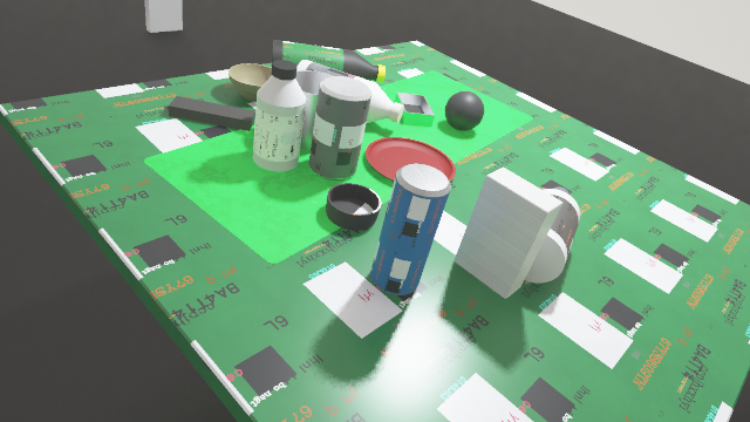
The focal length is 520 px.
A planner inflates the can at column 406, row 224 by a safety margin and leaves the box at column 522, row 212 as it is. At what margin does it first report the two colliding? roughly 2 inches
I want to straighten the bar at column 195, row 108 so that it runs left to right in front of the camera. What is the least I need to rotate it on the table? roughly 2 degrees
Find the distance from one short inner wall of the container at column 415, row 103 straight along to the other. roughly 3 inches
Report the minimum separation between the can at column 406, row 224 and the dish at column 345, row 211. roughly 2 inches
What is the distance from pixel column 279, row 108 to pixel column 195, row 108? roughly 7 inches
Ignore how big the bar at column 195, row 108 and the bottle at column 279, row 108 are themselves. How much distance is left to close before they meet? roughly 2 inches
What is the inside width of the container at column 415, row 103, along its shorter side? roughly 2 inches
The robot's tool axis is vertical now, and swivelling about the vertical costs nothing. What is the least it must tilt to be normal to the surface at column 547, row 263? roughly 90 degrees
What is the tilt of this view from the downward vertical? roughly 55 degrees
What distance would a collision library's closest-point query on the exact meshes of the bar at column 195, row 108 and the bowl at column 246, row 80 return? roughly 2 inches
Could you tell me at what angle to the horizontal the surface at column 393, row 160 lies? roughly 0 degrees
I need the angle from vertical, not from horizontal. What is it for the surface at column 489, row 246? roughly 0 degrees
